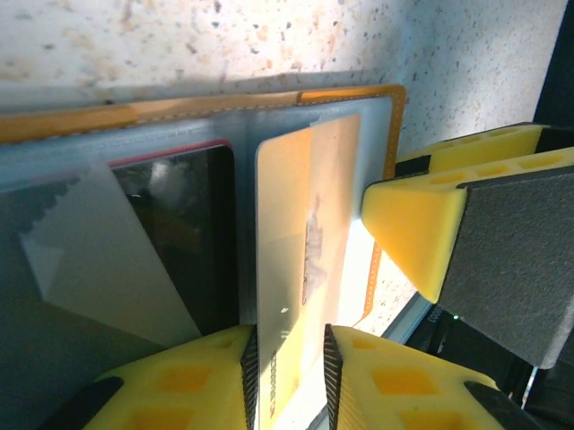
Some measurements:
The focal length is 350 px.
The black card near 193,233 sits 8cm from the camera.
A straight line from the beige credit card near 305,270 to the black card near 193,233 would be 4cm long.
The range from the camera to the beige credit card near 305,270 is 11cm.
Between the point at 433,331 and the point at 557,409, the nearer to the camera turns out to be the point at 557,409.
From the point at 557,409 to the point at 382,64 it is 25cm.
Between the point at 128,131 and the point at 382,64, the one that comes first in depth is the point at 128,131.
Going straight from the point at 190,294 to the point at 433,331 covers 27cm.
